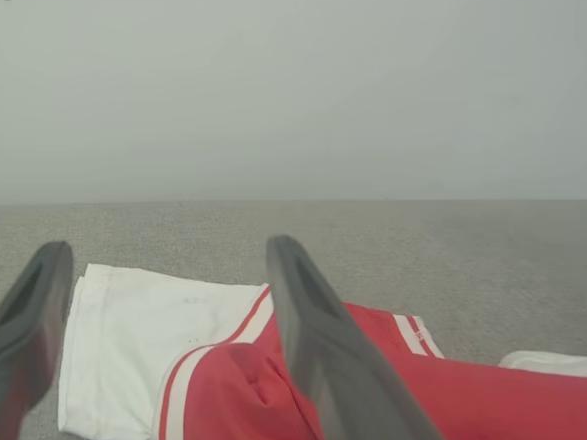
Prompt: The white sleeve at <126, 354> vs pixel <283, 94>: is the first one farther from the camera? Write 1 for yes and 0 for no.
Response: 0

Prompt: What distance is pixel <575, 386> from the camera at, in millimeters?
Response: about 242 millimeters

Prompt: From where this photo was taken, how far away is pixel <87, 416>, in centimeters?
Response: about 23.1 centimeters

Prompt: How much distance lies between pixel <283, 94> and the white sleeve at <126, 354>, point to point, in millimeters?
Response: about 439 millimeters

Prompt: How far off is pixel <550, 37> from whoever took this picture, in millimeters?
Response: about 708 millimeters

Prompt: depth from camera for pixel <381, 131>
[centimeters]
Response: about 69.9 centimeters

